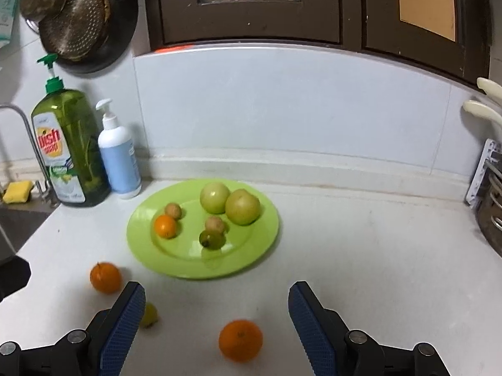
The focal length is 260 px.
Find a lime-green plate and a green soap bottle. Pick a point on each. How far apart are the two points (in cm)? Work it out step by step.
Lime-green plate: pixel (179, 256), depth ≈ 33.9 cm
Green soap bottle: pixel (63, 120), depth ≈ 35.0 cm
Offset across the image ≈ 29.3 cm
Depth offset = 35.0 − 33.9 = 1.1 cm
Distance = √(offset across the image² + depth offset²) = √(29.3² + 1.1²) = 29.3 cm
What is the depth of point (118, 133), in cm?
39.9
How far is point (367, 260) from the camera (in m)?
0.313
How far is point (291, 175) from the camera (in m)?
0.461
